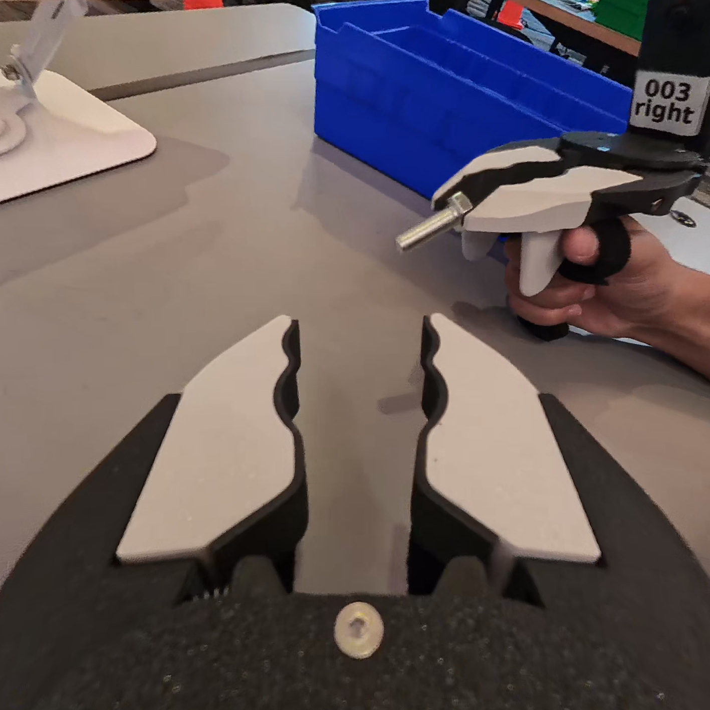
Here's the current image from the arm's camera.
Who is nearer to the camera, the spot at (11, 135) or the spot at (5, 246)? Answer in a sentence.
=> Looking at the spot at (11, 135) and the spot at (5, 246), what sits nearer the lens is the spot at (5, 246).
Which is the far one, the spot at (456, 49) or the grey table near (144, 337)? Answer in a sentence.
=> Between the spot at (456, 49) and the grey table near (144, 337), the one lying at greater depth is the spot at (456, 49).
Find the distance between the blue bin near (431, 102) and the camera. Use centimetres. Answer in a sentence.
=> Along the camera's viewing axis, the blue bin near (431, 102) is 32 cm out.
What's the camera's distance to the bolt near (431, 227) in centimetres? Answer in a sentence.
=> The camera sees the bolt near (431, 227) at a depth of 18 cm.
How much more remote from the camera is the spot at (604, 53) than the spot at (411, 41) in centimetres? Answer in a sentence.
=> How much farther the spot at (604, 53) is than the spot at (411, 41) from the camera: 87 cm.
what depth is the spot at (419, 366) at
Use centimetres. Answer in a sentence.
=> In camera coordinates, the spot at (419, 366) has a depth of 26 cm.
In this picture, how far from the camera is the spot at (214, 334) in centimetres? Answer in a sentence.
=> The distance from the camera to the spot at (214, 334) is 24 cm.
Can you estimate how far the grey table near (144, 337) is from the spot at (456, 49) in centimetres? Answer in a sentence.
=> As the crow flies, the spot at (456, 49) to the grey table near (144, 337) is 47 cm.
